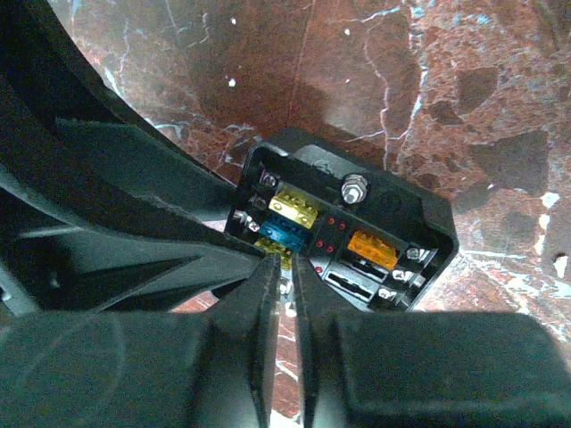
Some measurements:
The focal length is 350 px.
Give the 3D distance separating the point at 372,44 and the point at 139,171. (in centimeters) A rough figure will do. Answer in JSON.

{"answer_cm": 10}

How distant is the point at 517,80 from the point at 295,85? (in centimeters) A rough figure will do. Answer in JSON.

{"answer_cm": 8}

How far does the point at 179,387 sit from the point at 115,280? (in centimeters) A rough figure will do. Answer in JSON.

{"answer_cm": 9}

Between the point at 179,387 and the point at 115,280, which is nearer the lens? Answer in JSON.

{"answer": "point at 179,387"}

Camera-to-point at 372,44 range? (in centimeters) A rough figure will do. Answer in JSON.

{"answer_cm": 13}

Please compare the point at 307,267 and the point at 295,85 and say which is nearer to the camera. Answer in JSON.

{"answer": "point at 307,267"}

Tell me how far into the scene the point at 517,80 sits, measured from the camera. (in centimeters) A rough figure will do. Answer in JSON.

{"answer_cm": 12}

